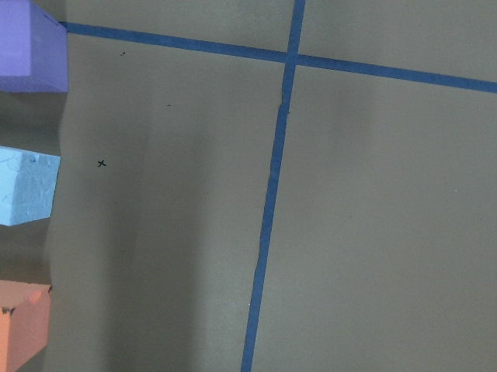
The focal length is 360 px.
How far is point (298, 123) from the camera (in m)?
0.346
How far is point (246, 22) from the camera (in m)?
0.341
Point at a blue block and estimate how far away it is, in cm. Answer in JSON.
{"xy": [24, 186], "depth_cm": 29.4}
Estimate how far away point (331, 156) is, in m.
0.347
